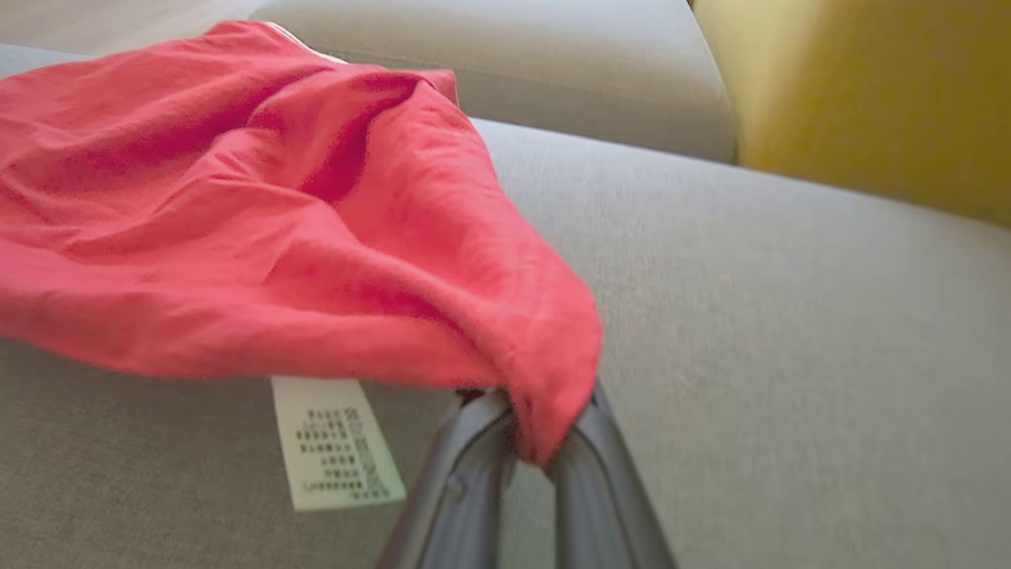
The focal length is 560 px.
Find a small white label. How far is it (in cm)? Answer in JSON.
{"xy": [342, 473], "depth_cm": 17.0}
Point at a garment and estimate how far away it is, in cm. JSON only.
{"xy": [207, 206], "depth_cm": 19.5}
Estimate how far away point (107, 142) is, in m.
0.230
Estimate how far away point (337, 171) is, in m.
0.222
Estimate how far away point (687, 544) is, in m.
0.174
